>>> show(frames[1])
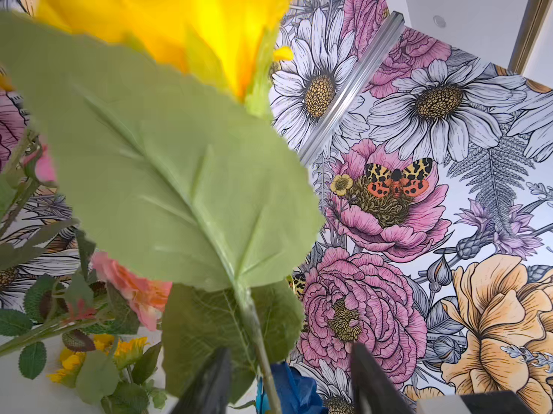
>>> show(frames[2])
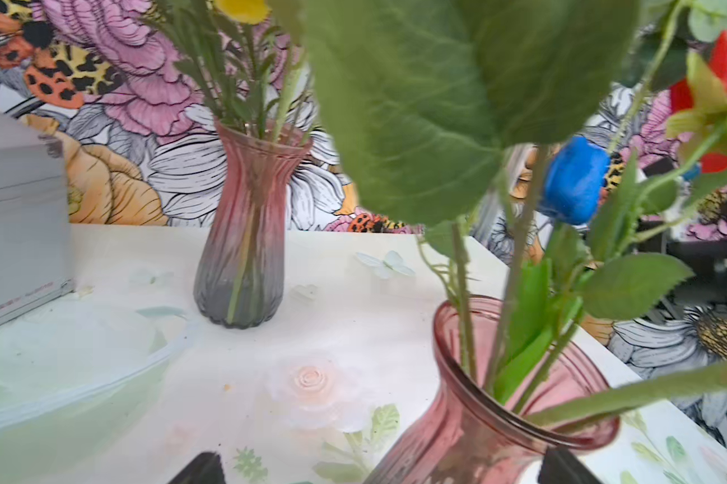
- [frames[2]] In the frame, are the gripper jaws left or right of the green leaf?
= left
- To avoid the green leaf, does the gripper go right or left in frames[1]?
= right
